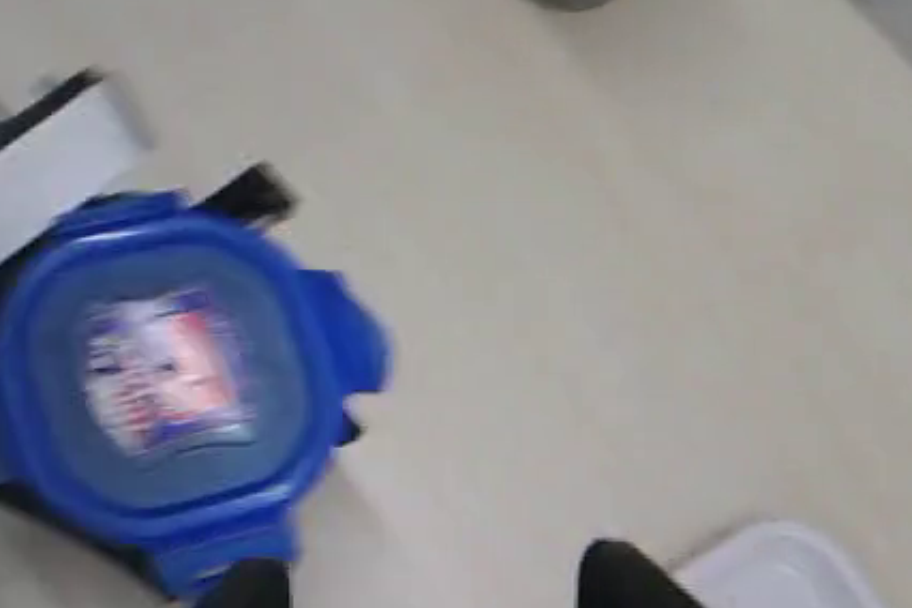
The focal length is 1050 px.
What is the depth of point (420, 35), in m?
0.528
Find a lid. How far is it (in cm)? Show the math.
Pixel: (168, 386)
Edge pixels: (127, 202), (198, 537)
Apparent size = √((198 - 127)² + (537 - 202)²) = 342 px
True size ≈ 9.5 cm
Depth = focal length × true size / apparent size = 1050 × 9.5 / 342 = 29.2 cm
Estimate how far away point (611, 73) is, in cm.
53.3
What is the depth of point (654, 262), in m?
0.502
